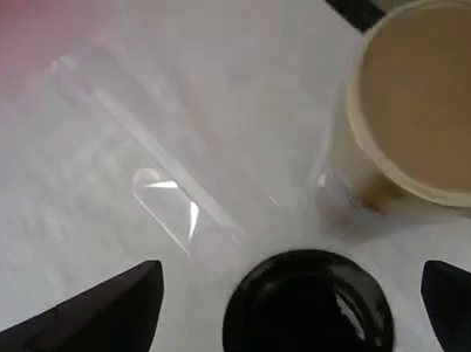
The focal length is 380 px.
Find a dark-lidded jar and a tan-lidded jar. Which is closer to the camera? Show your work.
Dark-lidded jar: pixel (308, 333), depth ≈ 19.3 cm
Tan-lidded jar: pixel (461, 105), depth ≈ 10.0 cm
Comparison: 10.0 < 19.3
Answer: tan-lidded jar
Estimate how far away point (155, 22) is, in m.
0.225
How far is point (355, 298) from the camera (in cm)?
19.5
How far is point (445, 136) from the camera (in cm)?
9.8
